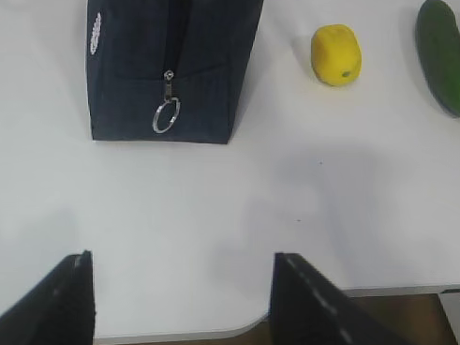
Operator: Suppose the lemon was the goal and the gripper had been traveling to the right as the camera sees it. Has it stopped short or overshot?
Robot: stopped short
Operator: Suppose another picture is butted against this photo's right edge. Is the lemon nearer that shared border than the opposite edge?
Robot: yes
